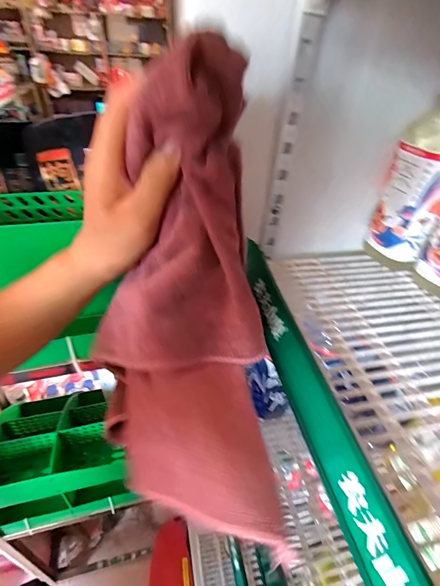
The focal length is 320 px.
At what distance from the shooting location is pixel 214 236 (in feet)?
0.673

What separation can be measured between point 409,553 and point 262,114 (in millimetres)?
310

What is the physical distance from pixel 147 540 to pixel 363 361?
54.80 inches

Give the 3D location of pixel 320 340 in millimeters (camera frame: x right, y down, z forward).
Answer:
(84, 39, 267)

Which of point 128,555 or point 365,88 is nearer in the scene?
point 365,88

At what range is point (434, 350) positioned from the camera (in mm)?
267

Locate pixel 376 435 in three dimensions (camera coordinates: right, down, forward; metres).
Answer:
(0.101, 0.092, 0.208)

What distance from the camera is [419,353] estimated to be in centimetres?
26.4

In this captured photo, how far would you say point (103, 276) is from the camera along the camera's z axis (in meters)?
0.245

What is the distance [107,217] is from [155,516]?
1.451 metres

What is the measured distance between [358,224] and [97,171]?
11.71 inches

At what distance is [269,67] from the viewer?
0.838 ft

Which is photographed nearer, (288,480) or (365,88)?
(365,88)

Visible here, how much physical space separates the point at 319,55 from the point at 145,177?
0.600ft

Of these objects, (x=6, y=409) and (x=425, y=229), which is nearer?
(x=425, y=229)

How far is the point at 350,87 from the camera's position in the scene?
28.3cm

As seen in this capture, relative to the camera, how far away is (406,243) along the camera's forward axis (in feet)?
1.090

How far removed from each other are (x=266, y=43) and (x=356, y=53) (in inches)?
3.27

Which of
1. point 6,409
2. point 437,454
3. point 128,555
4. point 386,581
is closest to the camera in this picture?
point 386,581

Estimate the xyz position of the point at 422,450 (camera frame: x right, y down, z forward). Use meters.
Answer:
(0.127, 0.099, 0.200)

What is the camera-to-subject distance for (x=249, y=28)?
228 mm

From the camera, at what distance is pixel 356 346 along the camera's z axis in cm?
26.6

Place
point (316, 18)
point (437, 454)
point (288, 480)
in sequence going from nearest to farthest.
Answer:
1. point (437, 454)
2. point (316, 18)
3. point (288, 480)
